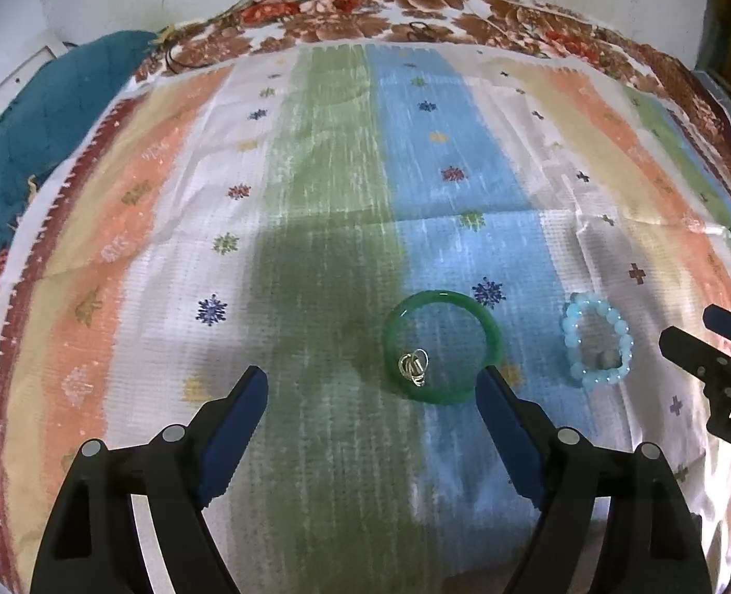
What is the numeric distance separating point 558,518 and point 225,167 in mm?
324

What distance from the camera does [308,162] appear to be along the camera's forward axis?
10.26 inches

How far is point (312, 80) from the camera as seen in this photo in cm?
33.3

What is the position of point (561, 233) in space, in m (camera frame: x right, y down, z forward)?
(0.155, -0.050, 0.215)

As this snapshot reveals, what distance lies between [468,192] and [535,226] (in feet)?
0.199

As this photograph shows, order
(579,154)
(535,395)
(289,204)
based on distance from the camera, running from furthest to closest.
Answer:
1. (579,154)
2. (289,204)
3. (535,395)

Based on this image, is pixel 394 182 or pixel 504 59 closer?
pixel 394 182

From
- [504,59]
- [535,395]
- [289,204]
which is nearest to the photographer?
[535,395]

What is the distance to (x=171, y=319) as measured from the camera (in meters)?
0.192

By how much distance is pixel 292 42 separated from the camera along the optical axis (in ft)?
1.382

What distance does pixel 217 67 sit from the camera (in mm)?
398

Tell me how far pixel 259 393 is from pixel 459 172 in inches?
9.17

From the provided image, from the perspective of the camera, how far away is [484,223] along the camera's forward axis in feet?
0.730

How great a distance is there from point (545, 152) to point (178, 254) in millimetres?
353

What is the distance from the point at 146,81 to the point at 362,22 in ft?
1.466

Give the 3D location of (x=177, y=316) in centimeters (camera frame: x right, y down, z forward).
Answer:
(-12.9, 1.4, 19.2)

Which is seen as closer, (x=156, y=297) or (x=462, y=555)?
(x=462, y=555)

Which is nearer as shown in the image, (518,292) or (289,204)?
(518,292)

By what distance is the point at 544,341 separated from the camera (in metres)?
0.182

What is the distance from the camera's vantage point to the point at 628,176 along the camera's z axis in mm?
254

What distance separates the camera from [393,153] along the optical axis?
0.264 meters

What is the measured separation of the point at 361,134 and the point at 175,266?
204 millimetres

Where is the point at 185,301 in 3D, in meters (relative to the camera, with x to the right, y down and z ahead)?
(-0.126, 0.004, 0.199)
